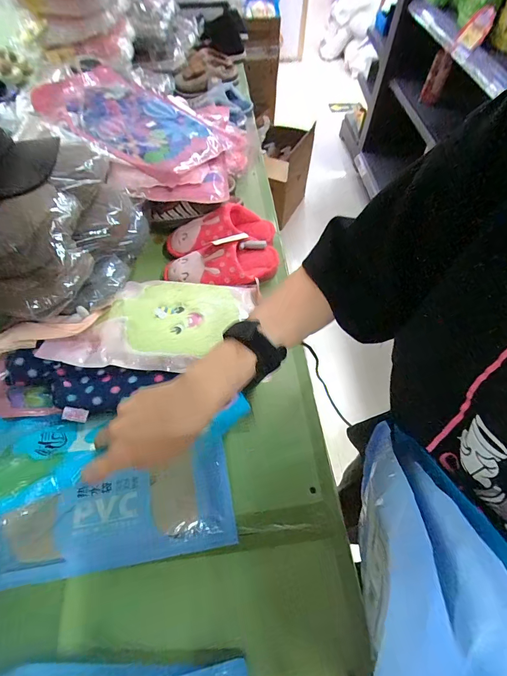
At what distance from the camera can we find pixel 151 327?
0.503 meters

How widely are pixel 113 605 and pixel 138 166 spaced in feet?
2.142

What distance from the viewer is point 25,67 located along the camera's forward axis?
1053 mm

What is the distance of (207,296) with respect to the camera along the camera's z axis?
1.832ft

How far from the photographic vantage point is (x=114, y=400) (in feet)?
1.525

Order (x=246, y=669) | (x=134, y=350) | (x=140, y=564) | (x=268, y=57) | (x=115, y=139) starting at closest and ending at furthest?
(x=246, y=669) → (x=140, y=564) → (x=134, y=350) → (x=115, y=139) → (x=268, y=57)

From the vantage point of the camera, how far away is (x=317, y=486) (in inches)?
17.53

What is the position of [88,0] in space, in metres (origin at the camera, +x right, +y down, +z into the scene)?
(-0.364, -0.746, 0.760)

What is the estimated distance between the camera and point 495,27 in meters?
1.198

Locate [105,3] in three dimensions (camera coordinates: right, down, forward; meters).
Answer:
(-0.376, -0.849, 0.871)

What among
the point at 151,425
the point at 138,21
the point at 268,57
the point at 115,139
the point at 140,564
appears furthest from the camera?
the point at 268,57

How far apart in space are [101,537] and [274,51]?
192.2cm

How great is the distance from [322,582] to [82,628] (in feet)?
0.872

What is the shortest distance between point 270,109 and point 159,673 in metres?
1.896

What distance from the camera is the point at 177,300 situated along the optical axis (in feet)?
1.785

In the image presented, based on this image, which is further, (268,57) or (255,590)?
(268,57)

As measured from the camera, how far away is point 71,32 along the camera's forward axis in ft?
2.762

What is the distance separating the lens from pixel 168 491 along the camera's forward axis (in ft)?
1.447

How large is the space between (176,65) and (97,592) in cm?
127.7

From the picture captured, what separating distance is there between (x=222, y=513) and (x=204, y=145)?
652 millimetres

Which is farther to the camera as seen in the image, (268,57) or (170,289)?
(268,57)

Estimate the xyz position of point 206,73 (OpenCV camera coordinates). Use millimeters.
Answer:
(-138, -785, 1019)

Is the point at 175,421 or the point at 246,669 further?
the point at 246,669
